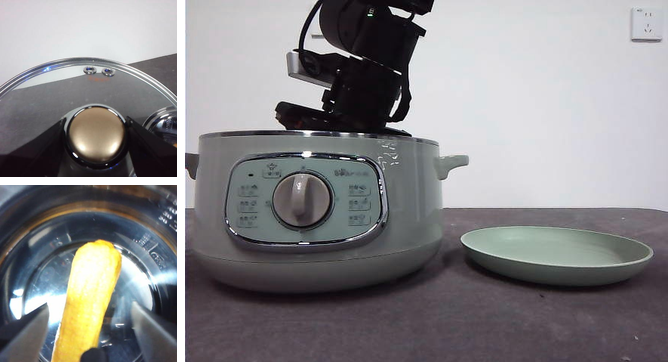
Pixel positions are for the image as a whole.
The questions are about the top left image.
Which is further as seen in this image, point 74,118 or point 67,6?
point 67,6

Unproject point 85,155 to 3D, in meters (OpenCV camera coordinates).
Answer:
(-0.002, 0.040, 0.099)

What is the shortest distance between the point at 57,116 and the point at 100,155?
60.0 centimetres

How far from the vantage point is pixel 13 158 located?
0.208ft

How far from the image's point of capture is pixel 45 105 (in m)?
0.755

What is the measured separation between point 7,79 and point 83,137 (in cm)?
86.6

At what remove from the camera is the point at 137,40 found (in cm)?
77.0

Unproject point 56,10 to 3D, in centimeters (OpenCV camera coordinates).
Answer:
(-12.8, -31.2, 67.6)

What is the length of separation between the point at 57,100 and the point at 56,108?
0.055 meters

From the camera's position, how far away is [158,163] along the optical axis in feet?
0.244

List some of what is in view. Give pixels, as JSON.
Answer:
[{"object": "glass lid", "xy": [49, 95]}]

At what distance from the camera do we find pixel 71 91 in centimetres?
79.2

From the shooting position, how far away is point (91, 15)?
0.692 metres

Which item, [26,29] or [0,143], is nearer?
[0,143]

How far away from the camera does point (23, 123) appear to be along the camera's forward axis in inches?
27.29

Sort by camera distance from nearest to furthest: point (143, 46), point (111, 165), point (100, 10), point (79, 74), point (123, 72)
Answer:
point (111, 165), point (123, 72), point (100, 10), point (143, 46), point (79, 74)

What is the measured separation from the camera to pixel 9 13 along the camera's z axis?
0.679 meters

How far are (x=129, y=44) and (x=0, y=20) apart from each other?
0.557 metres
